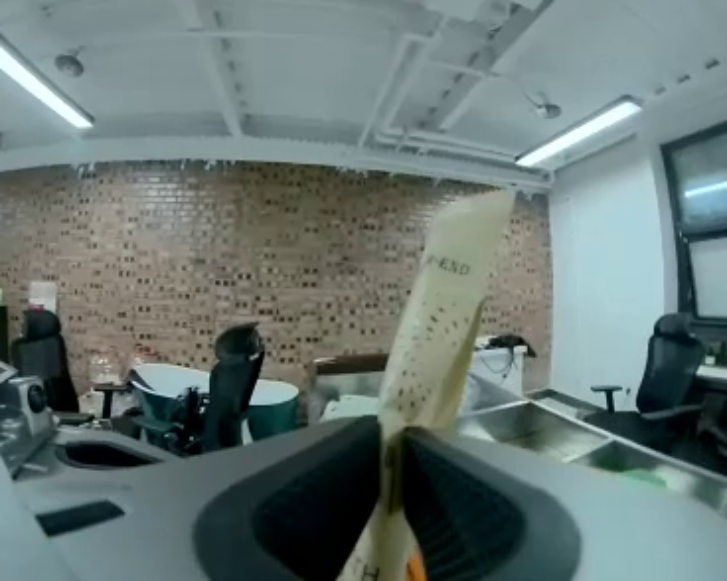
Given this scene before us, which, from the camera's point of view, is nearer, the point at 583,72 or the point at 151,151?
the point at 583,72

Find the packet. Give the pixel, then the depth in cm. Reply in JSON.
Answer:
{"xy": [437, 315], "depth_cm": 11.3}

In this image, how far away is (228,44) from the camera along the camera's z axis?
150.3 centimetres

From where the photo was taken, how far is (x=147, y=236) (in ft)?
7.507

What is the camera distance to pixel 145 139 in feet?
7.055

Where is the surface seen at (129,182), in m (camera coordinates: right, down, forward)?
(-2.138, -0.928, 2.228)

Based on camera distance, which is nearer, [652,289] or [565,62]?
[565,62]

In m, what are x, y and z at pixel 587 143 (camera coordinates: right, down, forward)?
(2.164, -1.413, 2.205)

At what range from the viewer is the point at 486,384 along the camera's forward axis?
0.697 meters

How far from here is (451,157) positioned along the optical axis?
105.81 inches

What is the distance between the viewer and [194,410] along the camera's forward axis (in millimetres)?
1555

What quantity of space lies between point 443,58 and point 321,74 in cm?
89.0

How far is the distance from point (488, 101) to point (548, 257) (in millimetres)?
1852

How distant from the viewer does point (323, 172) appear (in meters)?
2.544

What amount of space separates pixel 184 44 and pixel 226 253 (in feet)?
5.296

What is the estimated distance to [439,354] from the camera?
0.357 feet

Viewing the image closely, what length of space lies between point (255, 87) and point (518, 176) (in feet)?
8.754

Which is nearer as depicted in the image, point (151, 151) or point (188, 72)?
point (188, 72)
